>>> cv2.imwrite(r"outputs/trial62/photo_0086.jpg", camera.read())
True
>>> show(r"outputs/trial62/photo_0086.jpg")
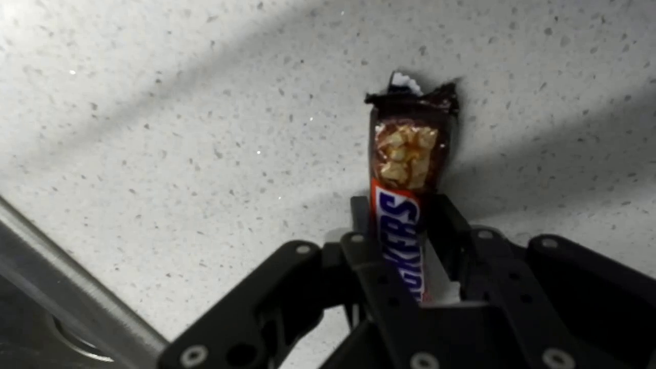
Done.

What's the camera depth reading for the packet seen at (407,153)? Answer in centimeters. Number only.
14.1
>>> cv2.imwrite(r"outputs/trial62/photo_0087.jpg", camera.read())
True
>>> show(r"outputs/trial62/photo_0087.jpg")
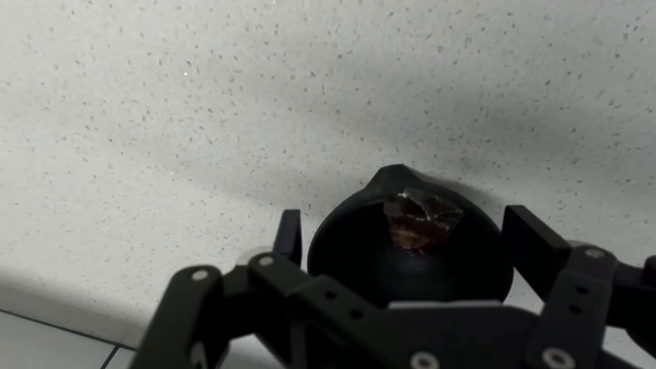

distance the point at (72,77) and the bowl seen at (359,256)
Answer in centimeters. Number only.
22.9
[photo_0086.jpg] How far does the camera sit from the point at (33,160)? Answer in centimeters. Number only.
16.8
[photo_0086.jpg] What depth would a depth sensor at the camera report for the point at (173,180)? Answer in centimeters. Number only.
17.2
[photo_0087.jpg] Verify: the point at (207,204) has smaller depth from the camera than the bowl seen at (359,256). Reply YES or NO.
NO
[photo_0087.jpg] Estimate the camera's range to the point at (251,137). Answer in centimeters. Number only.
26.0
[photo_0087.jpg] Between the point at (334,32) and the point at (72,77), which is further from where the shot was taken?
point at (72,77)
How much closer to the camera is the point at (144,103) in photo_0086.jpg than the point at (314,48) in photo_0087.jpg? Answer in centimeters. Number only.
6.8
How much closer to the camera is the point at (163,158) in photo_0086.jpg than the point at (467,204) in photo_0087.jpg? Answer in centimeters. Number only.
3.7
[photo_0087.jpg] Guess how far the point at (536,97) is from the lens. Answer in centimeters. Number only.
22.0
